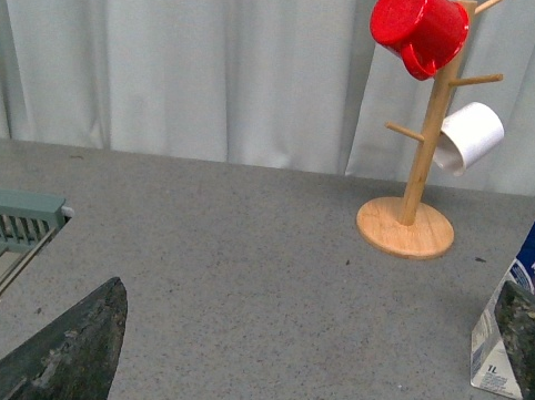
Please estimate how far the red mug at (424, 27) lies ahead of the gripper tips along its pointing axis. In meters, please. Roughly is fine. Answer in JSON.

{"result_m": 0.36}

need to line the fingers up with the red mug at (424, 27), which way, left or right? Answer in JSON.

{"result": "right"}

